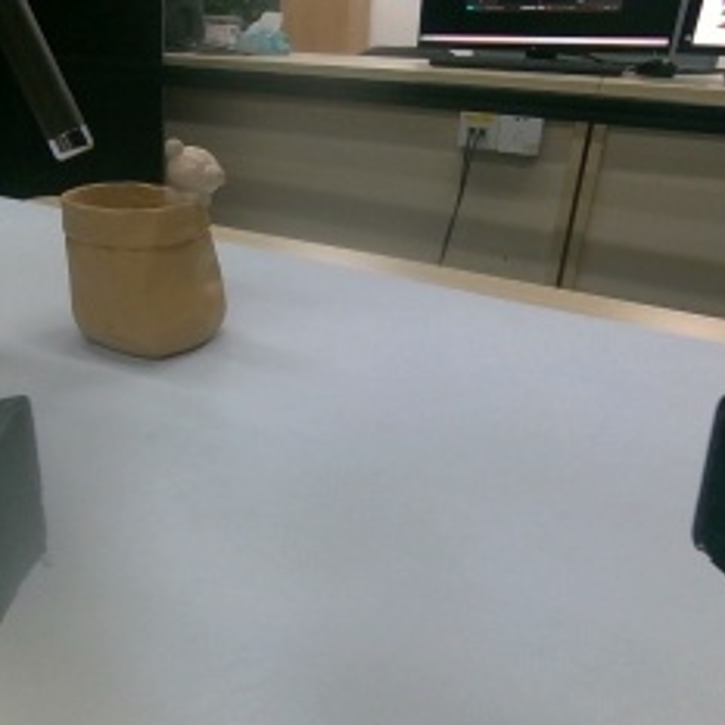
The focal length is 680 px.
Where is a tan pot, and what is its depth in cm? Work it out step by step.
Location: (144, 269)
Edges: (69, 277), (214, 261)
Apparent span = √((214 − 69)² + (277 − 261)²) = 146 px
True span ≈ 7.7 cm
Distance from the camera = focal length × true span ÷ apparent span = 680 × 7.7 ÷ 146 = 35.9 cm
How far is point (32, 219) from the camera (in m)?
0.586
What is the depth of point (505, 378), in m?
0.349
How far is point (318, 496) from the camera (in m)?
0.260
